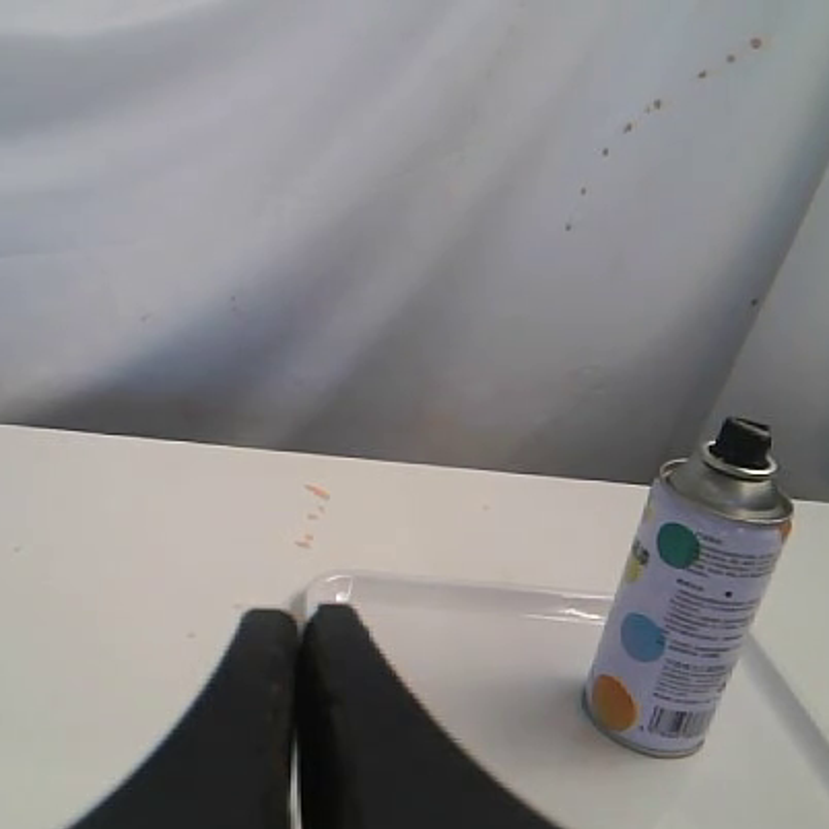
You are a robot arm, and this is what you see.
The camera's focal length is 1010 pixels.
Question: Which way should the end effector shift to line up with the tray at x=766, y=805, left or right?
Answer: Right

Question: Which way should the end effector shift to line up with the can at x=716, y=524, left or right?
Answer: Right

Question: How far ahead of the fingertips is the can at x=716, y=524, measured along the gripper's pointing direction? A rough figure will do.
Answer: Around 12 in

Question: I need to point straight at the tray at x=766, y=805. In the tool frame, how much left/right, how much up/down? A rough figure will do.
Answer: Right 9 in / down 10 in

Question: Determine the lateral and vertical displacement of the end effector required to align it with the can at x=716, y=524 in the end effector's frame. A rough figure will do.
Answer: Right 7 in / down 5 in

